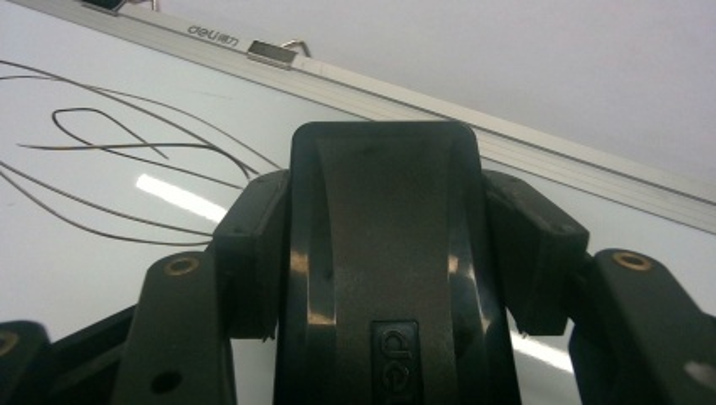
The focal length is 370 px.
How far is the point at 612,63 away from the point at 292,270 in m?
0.17

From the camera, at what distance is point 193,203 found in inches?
4.81

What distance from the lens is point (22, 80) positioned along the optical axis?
14.1 cm

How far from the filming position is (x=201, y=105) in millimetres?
137

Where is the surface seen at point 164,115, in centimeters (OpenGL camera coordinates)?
(-7.1, 3.2, -13.5)

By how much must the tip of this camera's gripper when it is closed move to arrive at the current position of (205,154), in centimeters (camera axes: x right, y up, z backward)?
(-6.3, 2.3, -1.7)

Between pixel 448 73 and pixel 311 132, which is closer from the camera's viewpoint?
pixel 311 132

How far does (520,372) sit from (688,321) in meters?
0.05

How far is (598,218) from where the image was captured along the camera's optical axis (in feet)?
0.41

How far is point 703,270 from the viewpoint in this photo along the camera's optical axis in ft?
0.39

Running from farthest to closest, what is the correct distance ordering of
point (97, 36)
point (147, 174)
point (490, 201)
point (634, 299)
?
point (97, 36) > point (147, 174) > point (490, 201) > point (634, 299)

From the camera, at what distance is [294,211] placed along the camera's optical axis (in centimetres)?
8.8

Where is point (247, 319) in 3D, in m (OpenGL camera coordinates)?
(-0.022, -0.024, -0.075)

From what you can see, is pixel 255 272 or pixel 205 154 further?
pixel 205 154

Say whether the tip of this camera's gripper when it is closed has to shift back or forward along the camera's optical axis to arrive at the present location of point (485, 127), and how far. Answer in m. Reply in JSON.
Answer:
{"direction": "forward", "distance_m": 0.021}

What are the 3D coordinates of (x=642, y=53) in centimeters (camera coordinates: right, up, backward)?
(12.9, 6.7, -16.5)

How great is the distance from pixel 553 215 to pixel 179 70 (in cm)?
14.1

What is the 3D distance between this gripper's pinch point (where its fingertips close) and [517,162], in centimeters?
5.5

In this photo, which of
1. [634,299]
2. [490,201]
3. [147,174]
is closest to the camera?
[634,299]

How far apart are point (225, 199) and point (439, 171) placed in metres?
0.07

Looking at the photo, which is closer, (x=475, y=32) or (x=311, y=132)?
(x=311, y=132)

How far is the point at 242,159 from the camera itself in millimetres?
129

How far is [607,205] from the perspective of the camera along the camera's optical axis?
0.418ft

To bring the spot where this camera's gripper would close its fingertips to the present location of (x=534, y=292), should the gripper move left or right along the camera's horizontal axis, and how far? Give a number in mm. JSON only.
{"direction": "right", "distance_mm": 27}

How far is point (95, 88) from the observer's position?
14.0 centimetres

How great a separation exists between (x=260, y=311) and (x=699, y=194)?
149 millimetres

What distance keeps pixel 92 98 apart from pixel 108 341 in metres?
0.11
